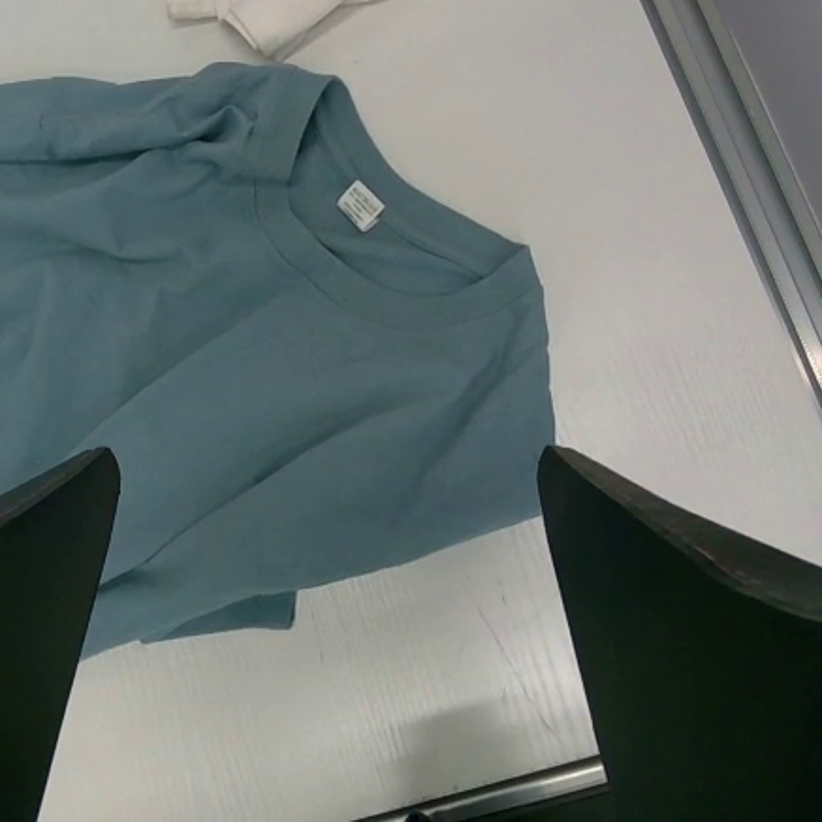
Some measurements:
L/R of the metal edge strip at (751, 221) w.r.t. gripper: right
